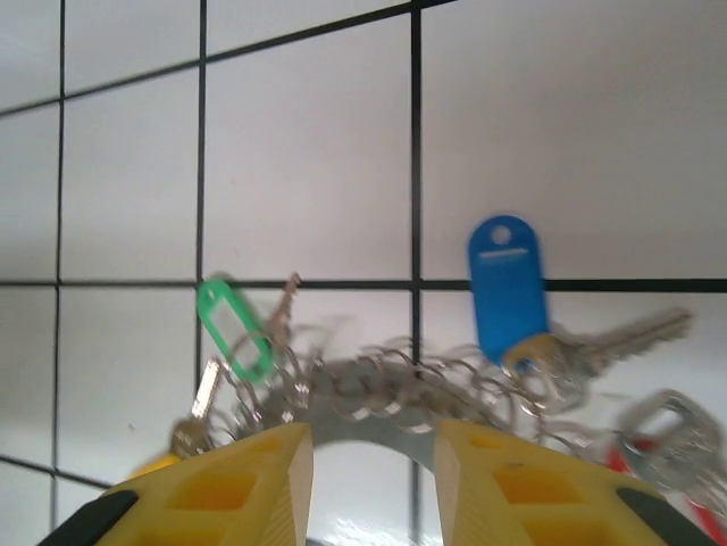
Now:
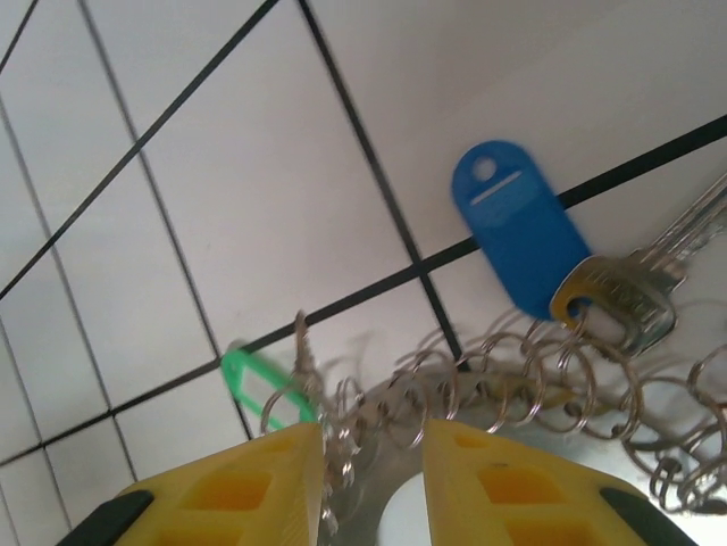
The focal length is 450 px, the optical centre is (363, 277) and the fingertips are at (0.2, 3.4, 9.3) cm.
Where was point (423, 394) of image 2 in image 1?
[377, 382]
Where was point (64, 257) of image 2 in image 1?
[67, 120]
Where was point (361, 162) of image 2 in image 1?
[406, 183]
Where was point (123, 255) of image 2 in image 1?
[140, 149]
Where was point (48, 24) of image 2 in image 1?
out of view
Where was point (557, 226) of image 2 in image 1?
[532, 301]
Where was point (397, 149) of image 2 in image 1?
[439, 187]
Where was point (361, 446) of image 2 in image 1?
[308, 403]
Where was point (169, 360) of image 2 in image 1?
[146, 261]
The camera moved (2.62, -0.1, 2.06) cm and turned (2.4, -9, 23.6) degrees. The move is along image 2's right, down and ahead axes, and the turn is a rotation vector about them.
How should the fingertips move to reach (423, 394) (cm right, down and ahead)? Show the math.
Same point in image 1: (377, 382)
Lens distortion: small
Corrected for the turn = (377, 382) rotated by (-2.4, 9, -23.6) degrees = (494, 375)
Disparity in x = 494 - 423 = 71 px
Pixels from centre = 494 - 363 = 131 px
Depth = (focal length · move right - pixels from centre · move ahead) / disparity = (450 · 2.62 - 131 · 2.06) / 71 = (1179 - 269.86) / 71 = 909.14 / 71 = 12.8 cm
Right of the camera = (x - centre x) · depth / focal length = (423 - 363) · 12.8 / 450 = 1.7 cm
Down from the camera = (y - centre y) · depth / focal length = (394 - 277) · 12.8 / 450 = 3.3 cm
From the fingertips = (right, down, depth) - fingertips = (1.7, 3.3, 12.8) - (0.2, 3.4, 9.3) = (1.5, -0.1, 3.5) cm
Between the fingers? no
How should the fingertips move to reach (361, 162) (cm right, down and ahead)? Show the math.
Same point in image 1: (406, 183)
Lens distortion: small
Corrected for the turn = (406, 183) rotated by (-2.4, 9, -23.6) degrees = (438, 176)
Disparity in x = 438 - 361 = 77 px
Pixels from centre = 438 - 363 = 75 px
Depth = (focal length · move right - pixels from centre · move ahead) / disparity = (450 · 2.62 - 75 · 2.06) / 77 = (1179 - 154.5) / 77 = 1024.5 / 77 = 13.3 cm
Right of the camera = (x - centre x) · depth / focal length = (361 - 363) · 13.3 / 450 = -0.1 cm
Down from the camera = (y - centre y) · depth / focal length = (162 - 277) · 13.3 / 450 = -3.4 cm
From the fingertips = (right, down, depth) - fingertips = (-0.1, -3.4, 13.3) - (0.2, 3.4, 9.3) = (-0.3, -6.8, 4.0) cm
Between the fingers? no
